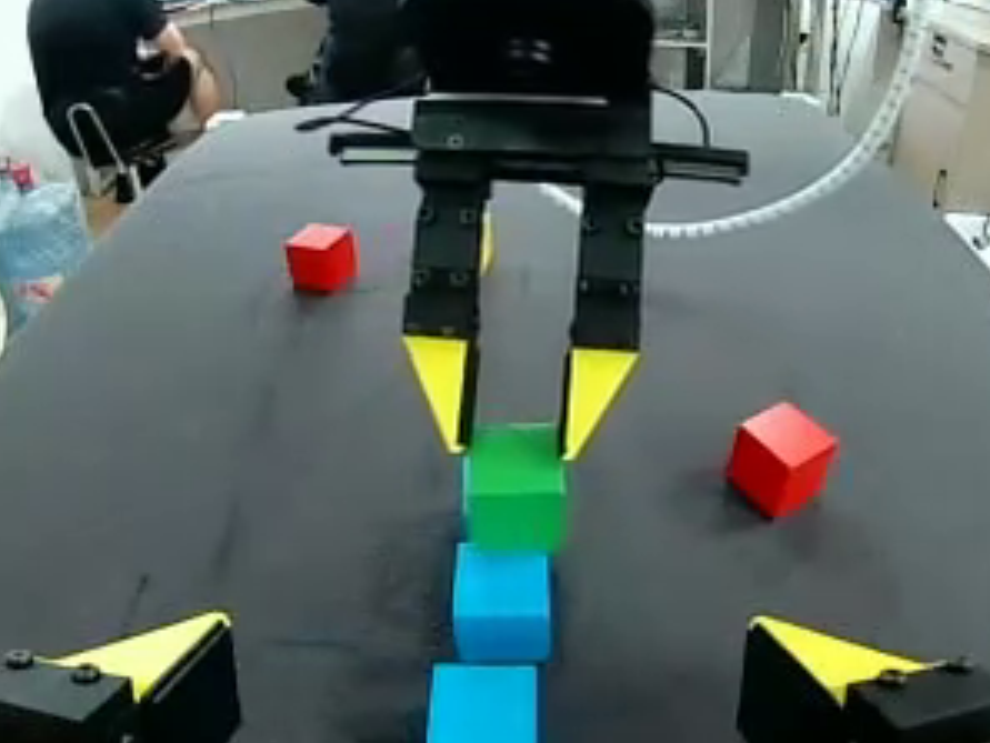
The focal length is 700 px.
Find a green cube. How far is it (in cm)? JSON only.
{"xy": [515, 471], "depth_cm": 21.6}
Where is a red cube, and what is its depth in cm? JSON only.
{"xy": [781, 458], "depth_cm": 25.0}
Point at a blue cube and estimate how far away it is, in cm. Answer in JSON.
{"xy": [488, 708], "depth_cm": 18.3}
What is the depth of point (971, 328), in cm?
35.7
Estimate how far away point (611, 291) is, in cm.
21.5
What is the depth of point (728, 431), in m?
0.307
